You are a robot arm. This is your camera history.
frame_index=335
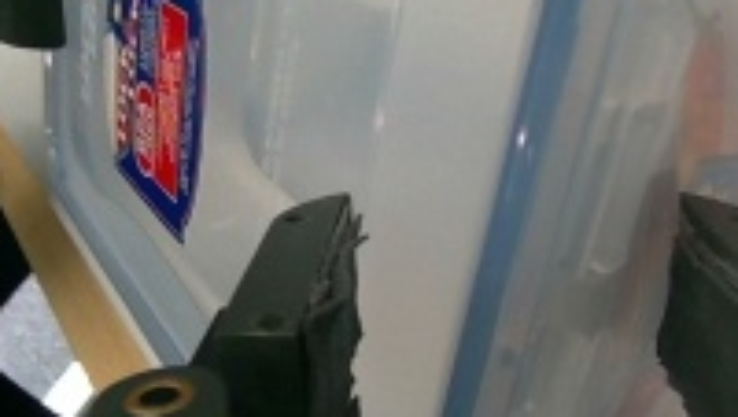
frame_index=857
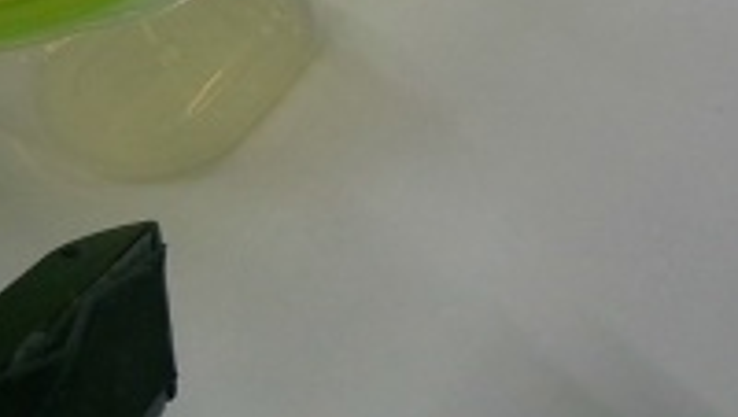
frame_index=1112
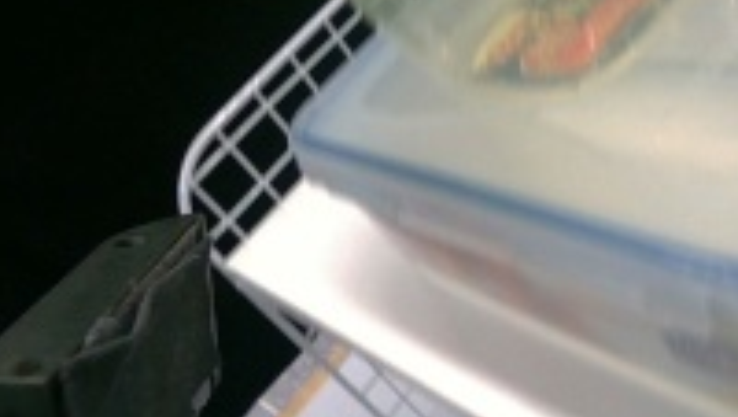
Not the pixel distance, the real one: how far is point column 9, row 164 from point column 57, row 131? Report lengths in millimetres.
76 mm
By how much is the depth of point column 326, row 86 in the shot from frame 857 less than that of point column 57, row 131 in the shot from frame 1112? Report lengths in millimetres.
963 mm
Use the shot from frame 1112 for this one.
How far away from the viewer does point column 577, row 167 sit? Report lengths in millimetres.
177 mm
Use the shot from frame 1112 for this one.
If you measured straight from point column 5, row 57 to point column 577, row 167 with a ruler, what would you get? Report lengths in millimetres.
1069 mm
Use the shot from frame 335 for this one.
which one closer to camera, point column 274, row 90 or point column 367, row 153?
point column 367, row 153
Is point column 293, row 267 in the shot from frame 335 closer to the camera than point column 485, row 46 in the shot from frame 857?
yes
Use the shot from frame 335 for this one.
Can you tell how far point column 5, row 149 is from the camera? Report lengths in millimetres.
391 mm
